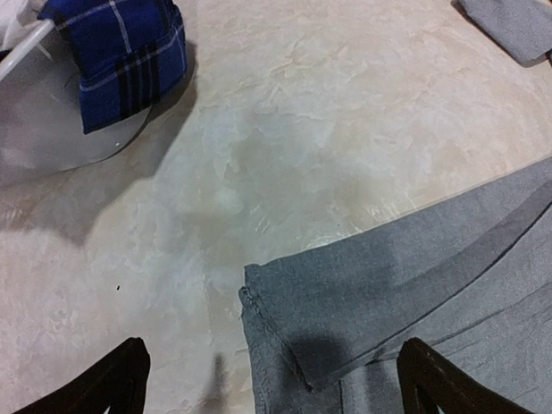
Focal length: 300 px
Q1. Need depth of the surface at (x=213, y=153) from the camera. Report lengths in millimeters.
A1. About 238mm

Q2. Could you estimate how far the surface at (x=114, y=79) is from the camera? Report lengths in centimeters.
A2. About 16.2cm

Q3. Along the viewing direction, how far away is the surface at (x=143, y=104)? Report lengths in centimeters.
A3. About 20.5cm

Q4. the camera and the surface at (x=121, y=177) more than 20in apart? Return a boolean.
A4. False

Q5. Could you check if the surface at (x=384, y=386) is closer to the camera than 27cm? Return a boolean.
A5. True

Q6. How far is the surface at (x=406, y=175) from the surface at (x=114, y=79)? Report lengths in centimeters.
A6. About 21.2cm

